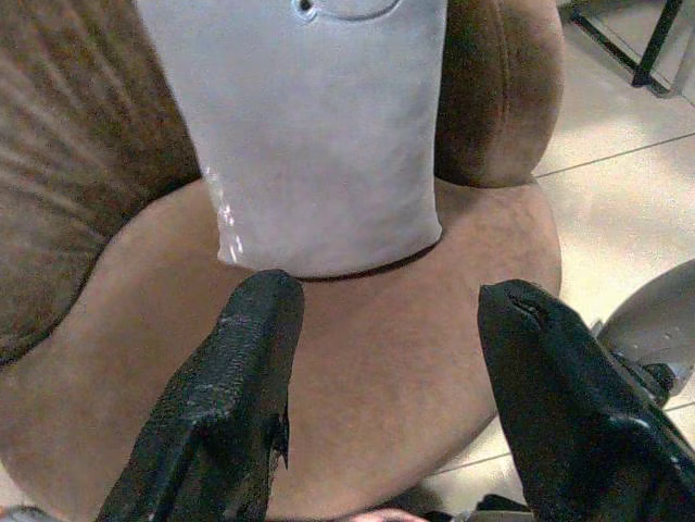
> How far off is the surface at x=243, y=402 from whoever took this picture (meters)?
0.061
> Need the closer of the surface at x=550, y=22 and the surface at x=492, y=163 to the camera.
surface at x=550, y=22
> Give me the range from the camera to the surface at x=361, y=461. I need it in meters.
0.458
